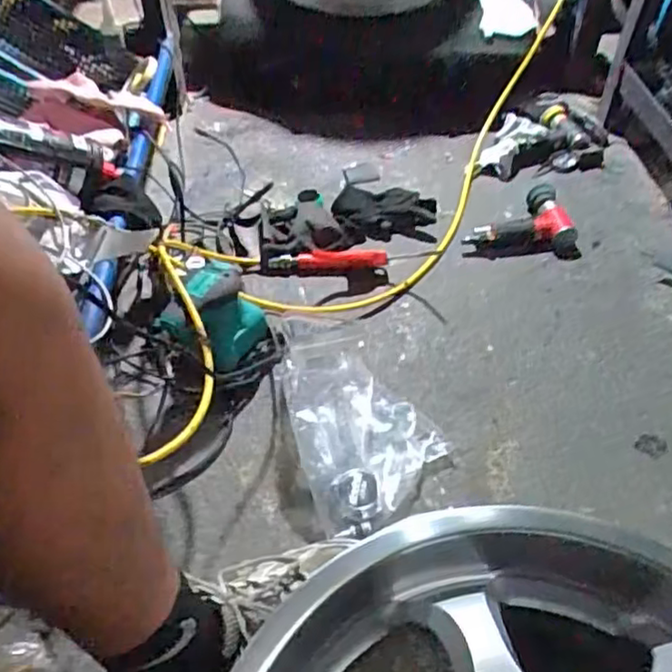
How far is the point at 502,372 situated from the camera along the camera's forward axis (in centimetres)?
90.8

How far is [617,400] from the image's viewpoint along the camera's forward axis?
2.856 feet

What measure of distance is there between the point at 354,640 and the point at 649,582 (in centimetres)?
24.0

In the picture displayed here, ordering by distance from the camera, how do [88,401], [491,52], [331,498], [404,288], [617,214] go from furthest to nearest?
[491,52] > [617,214] > [404,288] > [331,498] > [88,401]

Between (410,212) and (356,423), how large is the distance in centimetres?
44.9

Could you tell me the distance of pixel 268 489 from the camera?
0.784 m

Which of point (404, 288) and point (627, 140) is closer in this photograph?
point (404, 288)

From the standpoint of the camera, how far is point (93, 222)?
85.1 cm

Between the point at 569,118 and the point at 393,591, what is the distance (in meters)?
1.010

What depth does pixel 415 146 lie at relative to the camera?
1262mm

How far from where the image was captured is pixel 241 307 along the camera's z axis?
2.780 ft

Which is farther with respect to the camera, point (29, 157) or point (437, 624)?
point (29, 157)

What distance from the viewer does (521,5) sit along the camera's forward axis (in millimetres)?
1255

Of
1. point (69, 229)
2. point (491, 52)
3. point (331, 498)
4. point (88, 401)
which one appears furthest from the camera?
point (491, 52)

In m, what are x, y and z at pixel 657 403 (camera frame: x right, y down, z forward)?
(0.413, 0.087, 0.858)

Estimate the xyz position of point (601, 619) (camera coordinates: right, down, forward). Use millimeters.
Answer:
(219, 234, 549)

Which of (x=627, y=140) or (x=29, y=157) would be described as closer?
(x=29, y=157)

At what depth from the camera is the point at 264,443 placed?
0.825 m

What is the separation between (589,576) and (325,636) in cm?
22.0

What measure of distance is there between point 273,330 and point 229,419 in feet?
0.458

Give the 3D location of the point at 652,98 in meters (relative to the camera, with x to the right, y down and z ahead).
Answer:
(0.566, -0.425, 1.192)

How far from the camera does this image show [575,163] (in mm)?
1219

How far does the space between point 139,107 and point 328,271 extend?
1.282ft
